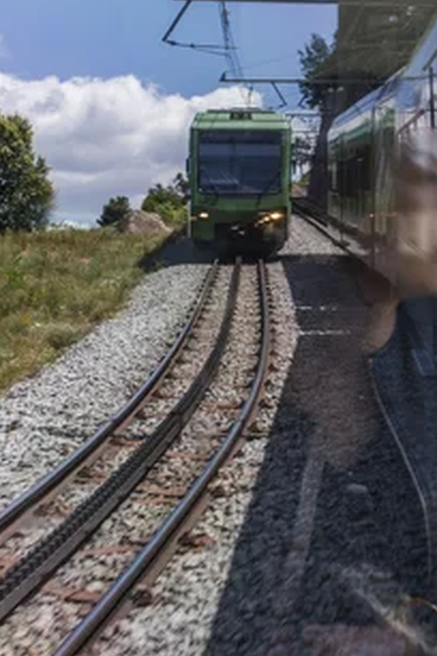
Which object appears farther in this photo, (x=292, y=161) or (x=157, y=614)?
(x=292, y=161)

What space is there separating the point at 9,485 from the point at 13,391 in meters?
3.92

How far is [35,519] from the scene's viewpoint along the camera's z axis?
244 inches

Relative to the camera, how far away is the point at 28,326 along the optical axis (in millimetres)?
15182

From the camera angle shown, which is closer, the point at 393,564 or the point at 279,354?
the point at 393,564

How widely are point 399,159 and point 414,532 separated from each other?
109 inches

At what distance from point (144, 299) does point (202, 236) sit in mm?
2431

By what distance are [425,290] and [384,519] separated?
131cm

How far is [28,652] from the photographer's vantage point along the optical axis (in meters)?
4.33

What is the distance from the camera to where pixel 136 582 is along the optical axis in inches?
197

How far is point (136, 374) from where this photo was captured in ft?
36.7

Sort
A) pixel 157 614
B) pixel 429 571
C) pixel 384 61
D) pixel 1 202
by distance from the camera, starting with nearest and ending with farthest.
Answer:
1. pixel 429 571
2. pixel 157 614
3. pixel 384 61
4. pixel 1 202

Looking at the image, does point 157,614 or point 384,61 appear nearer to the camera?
point 157,614

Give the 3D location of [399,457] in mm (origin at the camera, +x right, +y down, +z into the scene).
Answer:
(1166, 833, 6343)

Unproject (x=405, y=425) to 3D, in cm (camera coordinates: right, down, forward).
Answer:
(115, 60, 605)

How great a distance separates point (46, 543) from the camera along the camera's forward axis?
223 inches

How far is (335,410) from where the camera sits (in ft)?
26.5

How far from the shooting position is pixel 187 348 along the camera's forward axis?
480 inches

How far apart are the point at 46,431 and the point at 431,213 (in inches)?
210

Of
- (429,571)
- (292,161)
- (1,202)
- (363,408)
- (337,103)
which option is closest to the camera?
(429,571)

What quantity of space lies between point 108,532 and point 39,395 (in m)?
4.82

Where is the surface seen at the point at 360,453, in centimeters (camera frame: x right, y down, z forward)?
(97, 85, 667)

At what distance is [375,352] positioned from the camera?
7.66 metres
